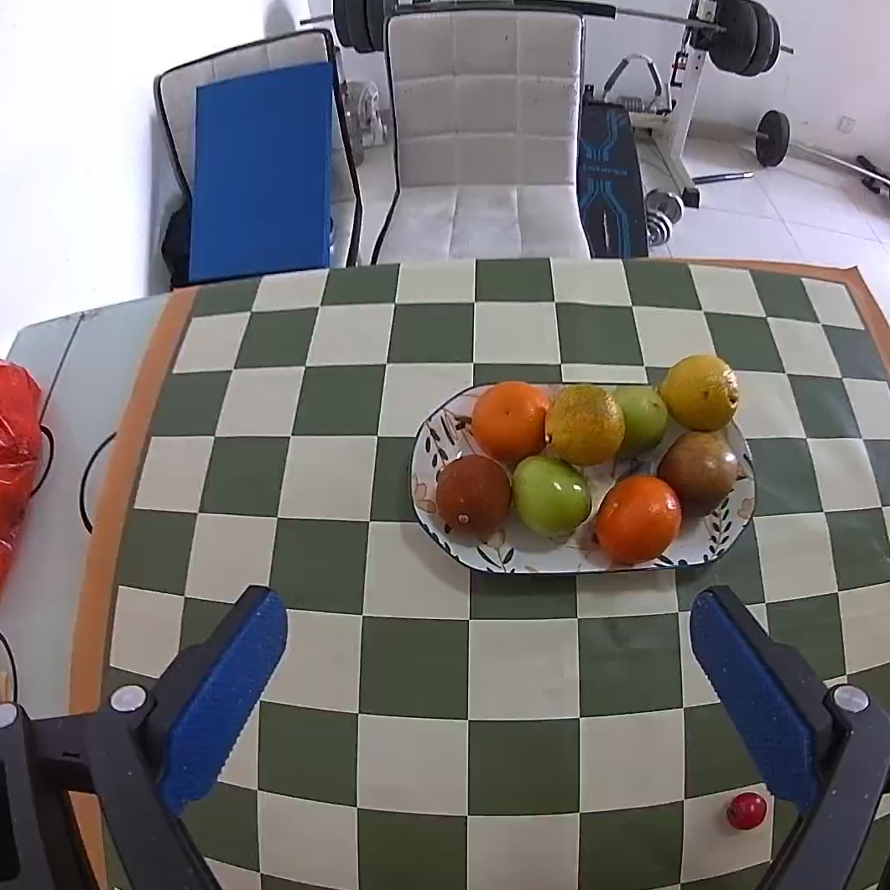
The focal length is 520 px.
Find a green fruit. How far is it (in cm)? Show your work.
Position in the image: (553, 498)
Opposite edges: (545, 456), (558, 534)
Apparent size = sqrt((558 - 545)**2 + (534 - 456)**2) = 79 px
Physical size ~ 5.4 cm
Distance from the camera = focal length * physical size / apparent size = 520 * 5.4 / 79 = 35.5 cm
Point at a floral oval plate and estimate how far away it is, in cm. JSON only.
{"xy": [515, 547], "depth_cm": 37.2}
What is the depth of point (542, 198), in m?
1.016
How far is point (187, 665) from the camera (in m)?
0.077
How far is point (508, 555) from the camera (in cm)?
36.5
